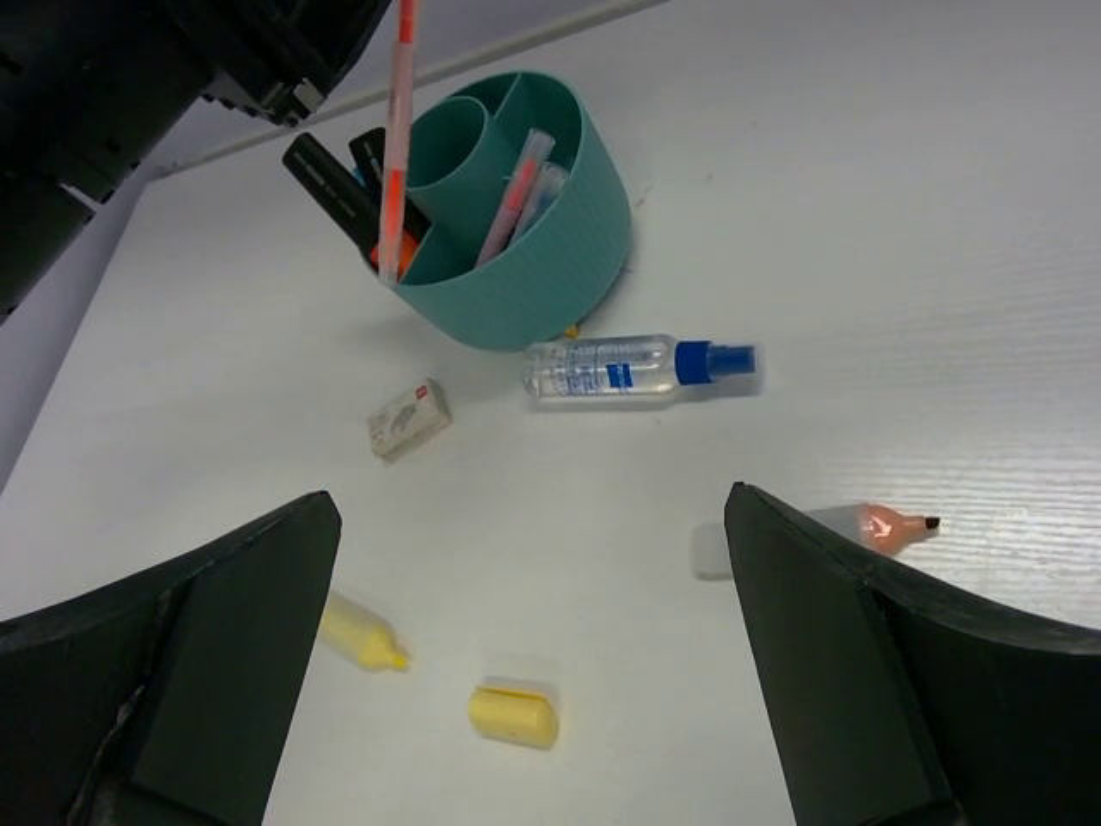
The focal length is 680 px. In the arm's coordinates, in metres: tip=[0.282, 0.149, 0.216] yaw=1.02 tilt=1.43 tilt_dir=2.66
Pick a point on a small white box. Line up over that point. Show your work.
Small white box: pixel (415, 417)
Spot straight below the gripper: (751, 662)
Offset right in the image ≈ -0.177 m
Offset up in the image ≈ 0.161 m
Image right, in the arm's axes = (cos(yaw), sin(yaw)) = (cos(1.02), sin(1.02)) = (0.523, 0.852)
Image up, in the arm's axes = (-sin(yaw), cos(yaw)) = (-0.852, 0.523)
Move = offset right · image right + offset up · image up = -0.177 · (0.523, 0.852) + 0.161 · (-0.852, 0.523) = (-0.230, -0.067) m
Goal = tip + move = (0.282, 0.149) + (-0.230, -0.067) = (0.052, 0.082) m
Distance to move = √((-0.230)² + (-0.067)²) = 0.240 m
Lined up before the move (within 0.02 m)? 0.240 ≥ 0.02, so no
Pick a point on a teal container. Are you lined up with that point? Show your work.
Teal container: pixel (513, 302)
Spot straight below the gripper: (751, 662)
Offset right in the image ≈ -0.079 m
Offset up in the image ≈ 0.178 m
Image right, in the arm's axes = (cos(yaw), sin(yaw)) = (cos(1.02), sin(1.02)) = (0.523, 0.852)
Image up, in the arm's axes = (-sin(yaw), cos(yaw)) = (-0.852, 0.523)
Move = offset right · image right + offset up · image up = -0.079 · (0.523, 0.852) + 0.178 · (-0.852, 0.523) = (-0.193, 0.026) m
Goal = tip + move = (0.282, 0.149) + (-0.193, 0.026) = (0.089, 0.175) m
Distance to move = √((-0.193)² + 0.026²) = 0.195 m
Lined up (within 0.02 m)? 0.195 ≥ 0.02, so no
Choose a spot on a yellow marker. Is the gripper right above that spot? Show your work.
Yellow marker: pixel (353, 628)
Spot straight below the gripper: (751, 662)
Offset right in the image ≈ -0.215 m
Offset up in the image ≈ 0.037 m
Image right, in the arm's axes = (cos(yaw), sin(yaw)) = (cos(1.02), sin(1.02)) = (0.523, 0.852)
Image up, in the arm's axes = (-sin(yaw), cos(yaw)) = (-0.852, 0.523)
Move = offset right · image right + offset up · image up = -0.215 · (0.523, 0.852) + 0.037 · (-0.852, 0.523) = (-0.144, -0.164) m
Goal = tip + move = (0.282, 0.149) + (-0.144, -0.164) = (0.138, -0.015) m
Distance to move = √((-0.144)² + (-0.164)²) = 0.218 m
Lined up (within 0.02 m)? 0.218 ≥ 0.02, so no
